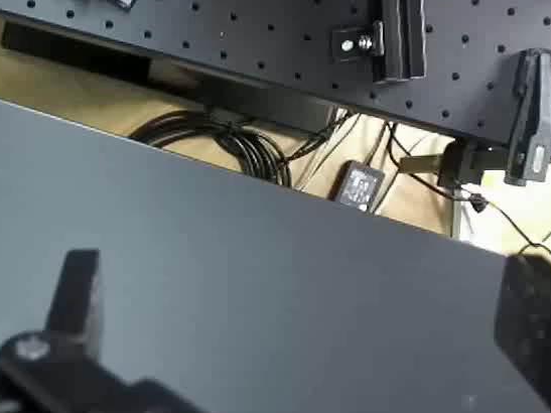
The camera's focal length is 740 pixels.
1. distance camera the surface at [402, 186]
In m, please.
1.40
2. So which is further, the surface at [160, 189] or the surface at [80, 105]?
surface at [80, 105]
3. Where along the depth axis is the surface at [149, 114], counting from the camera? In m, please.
1.28
